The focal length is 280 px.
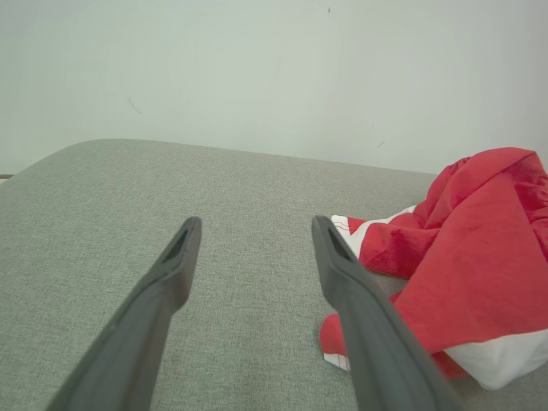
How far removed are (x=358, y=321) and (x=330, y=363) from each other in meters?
0.14

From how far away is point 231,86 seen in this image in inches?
21.90

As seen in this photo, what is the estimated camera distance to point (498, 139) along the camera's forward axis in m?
0.64

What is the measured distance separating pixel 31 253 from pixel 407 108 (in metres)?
0.66

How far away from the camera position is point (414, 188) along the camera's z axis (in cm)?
41.3

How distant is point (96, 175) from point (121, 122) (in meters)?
0.31

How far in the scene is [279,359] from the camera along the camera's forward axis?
182 millimetres

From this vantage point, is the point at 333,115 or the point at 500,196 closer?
the point at 500,196

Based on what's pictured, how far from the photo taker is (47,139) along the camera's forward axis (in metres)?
0.59

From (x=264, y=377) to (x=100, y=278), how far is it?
5.56 inches

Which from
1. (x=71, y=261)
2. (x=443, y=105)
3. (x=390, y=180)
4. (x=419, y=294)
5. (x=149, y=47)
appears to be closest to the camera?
(x=419, y=294)

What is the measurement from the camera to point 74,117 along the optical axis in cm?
56.9

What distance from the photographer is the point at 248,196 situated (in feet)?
1.05

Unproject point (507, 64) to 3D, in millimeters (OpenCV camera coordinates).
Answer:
(463, -281, 560)

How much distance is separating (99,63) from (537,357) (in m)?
0.73

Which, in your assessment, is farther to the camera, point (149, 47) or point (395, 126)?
point (395, 126)

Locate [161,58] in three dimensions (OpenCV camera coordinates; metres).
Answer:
(-0.225, -0.293, 0.525)

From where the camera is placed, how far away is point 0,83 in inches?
20.69

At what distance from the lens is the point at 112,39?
50.3 centimetres

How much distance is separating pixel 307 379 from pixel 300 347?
1.9 centimetres

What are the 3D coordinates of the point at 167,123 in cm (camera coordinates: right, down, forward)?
(-23.4, -18.0, 58.6)

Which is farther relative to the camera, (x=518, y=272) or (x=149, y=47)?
(x=149, y=47)

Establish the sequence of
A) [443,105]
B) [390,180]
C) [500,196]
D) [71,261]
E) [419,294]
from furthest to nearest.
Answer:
1. [443,105]
2. [390,180]
3. [500,196]
4. [71,261]
5. [419,294]
